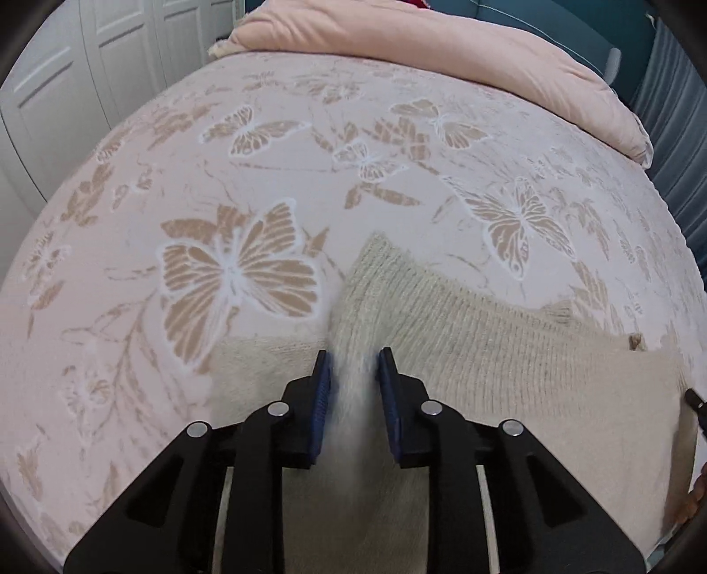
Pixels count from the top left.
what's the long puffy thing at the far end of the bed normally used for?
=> resting your head on
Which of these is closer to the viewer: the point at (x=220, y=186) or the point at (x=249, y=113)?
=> The point at (x=220, y=186)
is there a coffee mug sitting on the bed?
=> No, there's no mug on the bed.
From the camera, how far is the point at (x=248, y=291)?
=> 0.168 m
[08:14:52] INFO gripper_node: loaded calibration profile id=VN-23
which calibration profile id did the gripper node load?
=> It loaded calibration profile VN-23.
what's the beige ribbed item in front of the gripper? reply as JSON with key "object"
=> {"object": "knitted garment"}
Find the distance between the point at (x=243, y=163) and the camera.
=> 0.231 m
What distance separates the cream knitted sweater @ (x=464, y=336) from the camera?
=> 0.150 m
